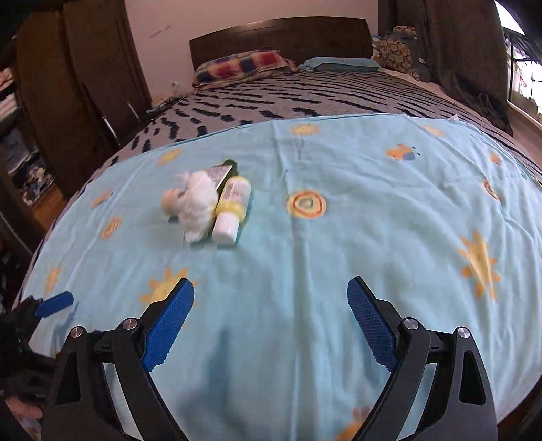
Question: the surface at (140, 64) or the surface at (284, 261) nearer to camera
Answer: Should be the surface at (284, 261).

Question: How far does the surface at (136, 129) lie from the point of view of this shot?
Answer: That's 1260 millimetres.

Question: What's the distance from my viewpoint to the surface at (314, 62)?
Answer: Its depth is about 1122 millimetres.

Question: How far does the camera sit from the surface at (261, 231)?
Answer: The camera is 202 millimetres from the surface at (261, 231).

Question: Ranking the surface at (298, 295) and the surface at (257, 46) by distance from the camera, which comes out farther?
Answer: The more distant is the surface at (257, 46).

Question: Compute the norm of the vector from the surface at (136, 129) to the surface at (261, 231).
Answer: The distance is about 1624 millimetres.

